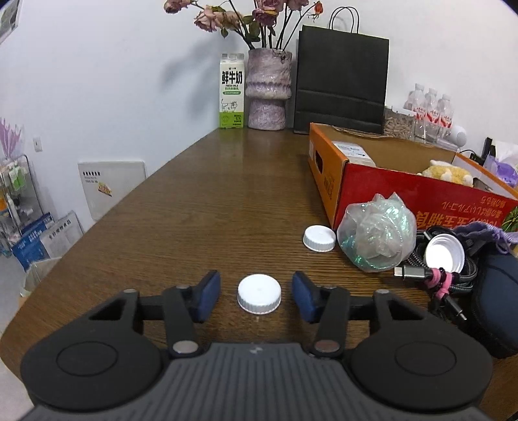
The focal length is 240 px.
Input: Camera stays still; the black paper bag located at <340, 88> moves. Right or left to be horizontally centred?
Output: left
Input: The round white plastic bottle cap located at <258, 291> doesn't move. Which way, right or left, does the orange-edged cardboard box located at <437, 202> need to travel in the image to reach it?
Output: left
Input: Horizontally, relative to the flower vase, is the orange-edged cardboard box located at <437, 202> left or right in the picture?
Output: right
